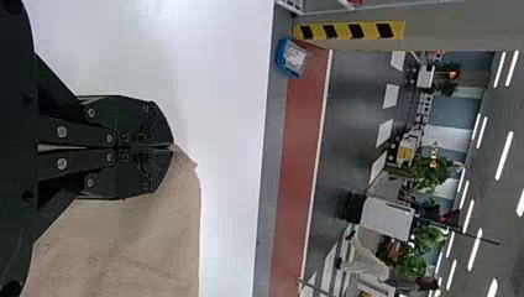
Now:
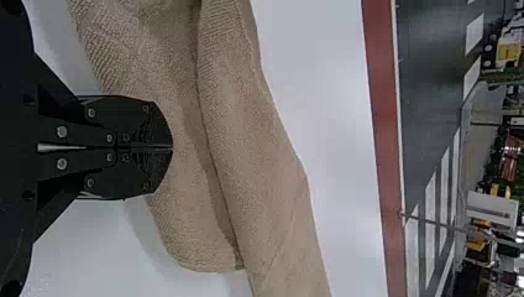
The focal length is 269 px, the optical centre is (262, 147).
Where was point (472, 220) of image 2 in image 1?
[361, 293]
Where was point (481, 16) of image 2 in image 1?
[391, 120]
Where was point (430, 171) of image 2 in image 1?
[333, 240]
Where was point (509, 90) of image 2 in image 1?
[404, 183]
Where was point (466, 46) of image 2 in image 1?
[377, 140]
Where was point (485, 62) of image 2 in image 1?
[389, 156]
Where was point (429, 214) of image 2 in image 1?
[324, 284]
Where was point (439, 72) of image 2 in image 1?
[353, 156]
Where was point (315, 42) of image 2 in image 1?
[213, 142]
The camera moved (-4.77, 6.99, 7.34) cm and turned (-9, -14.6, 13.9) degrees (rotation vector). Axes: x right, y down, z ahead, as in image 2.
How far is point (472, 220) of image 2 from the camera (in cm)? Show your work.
Same point in image 1: (361, 293)
Lens distortion: small
With the camera's turn undone = (361, 293) rotated by (9, 14.6, -13.9) degrees = (470, 222)
Parallax in x = 470 - 472 = -2 px, too small to triangulate
Estimated depth: about 701.5 cm
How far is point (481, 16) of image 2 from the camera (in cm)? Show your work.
Same point in image 1: (391, 120)
Lens distortion: small
With the camera's turn undone = (391, 120) rotated by (9, 14.6, -13.9) degrees = (478, 20)
Parallax in y = 20 - 16 = 4 px, too small to triangulate
Estimated depth: about 585.7 cm
